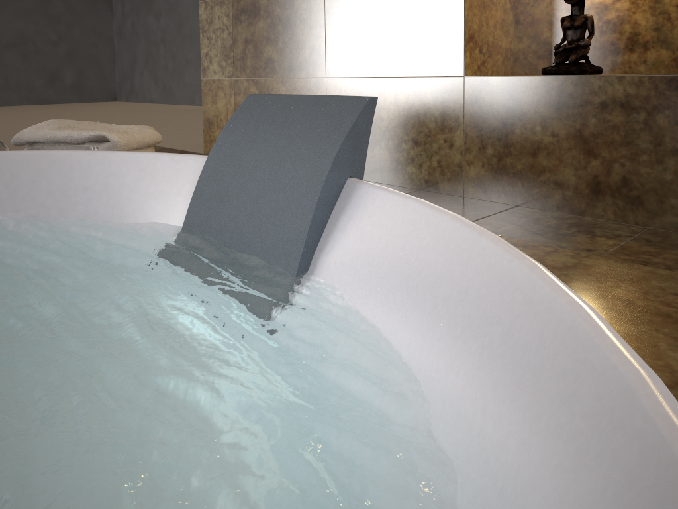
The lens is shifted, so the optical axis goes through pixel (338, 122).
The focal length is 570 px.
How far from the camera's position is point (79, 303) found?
0.74m

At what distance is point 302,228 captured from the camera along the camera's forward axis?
828 mm

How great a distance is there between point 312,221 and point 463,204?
2.87 ft

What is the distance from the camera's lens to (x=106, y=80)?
28.8 ft

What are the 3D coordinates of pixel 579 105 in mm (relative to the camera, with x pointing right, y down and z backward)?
(601, -44, -1433)

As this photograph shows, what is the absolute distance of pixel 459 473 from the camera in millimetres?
390

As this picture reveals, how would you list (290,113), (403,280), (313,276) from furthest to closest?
(290,113)
(313,276)
(403,280)

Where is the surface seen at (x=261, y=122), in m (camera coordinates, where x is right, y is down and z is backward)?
(-0.14, 0.00, -1.04)

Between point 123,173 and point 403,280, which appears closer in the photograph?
point 403,280

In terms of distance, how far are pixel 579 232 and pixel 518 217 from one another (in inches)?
6.8

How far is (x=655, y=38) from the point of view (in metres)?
1.56

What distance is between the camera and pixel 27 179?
1.21 m

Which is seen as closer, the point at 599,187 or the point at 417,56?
the point at 599,187

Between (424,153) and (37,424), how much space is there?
1.42 meters

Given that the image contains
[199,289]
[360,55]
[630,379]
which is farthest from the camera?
[360,55]

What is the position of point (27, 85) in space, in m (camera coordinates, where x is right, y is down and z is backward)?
(-4.35, -0.52, -7.99)

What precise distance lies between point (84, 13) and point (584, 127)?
334 inches

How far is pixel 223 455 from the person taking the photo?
0.42 meters

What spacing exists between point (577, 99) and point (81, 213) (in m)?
1.18

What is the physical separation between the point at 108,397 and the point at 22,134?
1.16 m

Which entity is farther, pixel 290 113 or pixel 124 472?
pixel 290 113

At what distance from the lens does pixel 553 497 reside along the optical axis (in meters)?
0.29

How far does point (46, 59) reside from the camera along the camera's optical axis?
8150 mm
